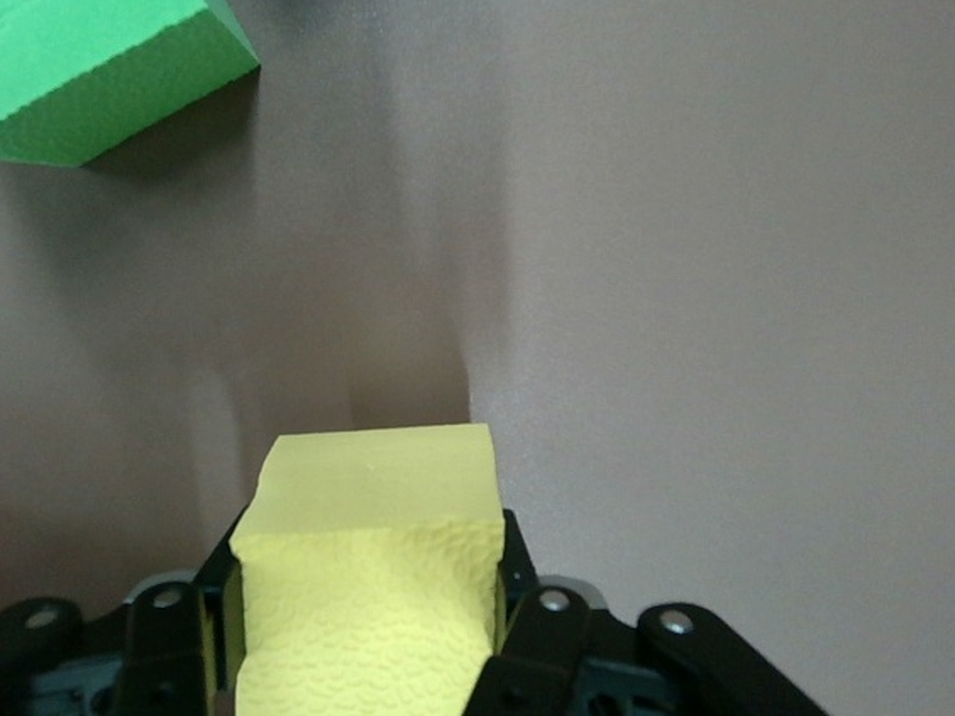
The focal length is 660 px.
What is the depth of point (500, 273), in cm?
19.7
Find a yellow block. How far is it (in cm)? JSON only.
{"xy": [373, 556], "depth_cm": 12.6}
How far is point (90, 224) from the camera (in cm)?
18.6
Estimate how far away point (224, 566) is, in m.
0.120
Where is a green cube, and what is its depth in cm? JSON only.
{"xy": [41, 31], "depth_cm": 12.2}
